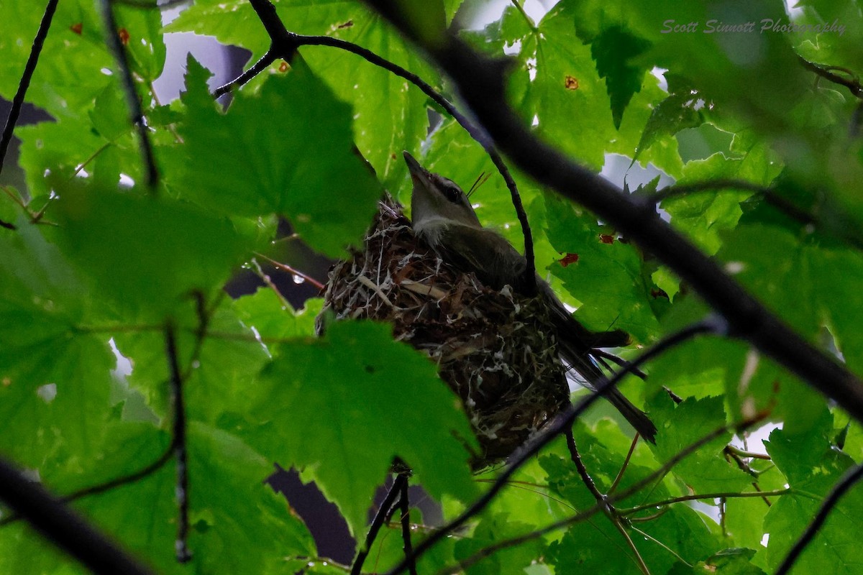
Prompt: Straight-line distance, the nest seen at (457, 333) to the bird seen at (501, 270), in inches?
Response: 2.5

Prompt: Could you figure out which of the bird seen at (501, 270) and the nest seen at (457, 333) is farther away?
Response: bird

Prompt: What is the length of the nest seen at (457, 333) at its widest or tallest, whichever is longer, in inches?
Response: 3.0

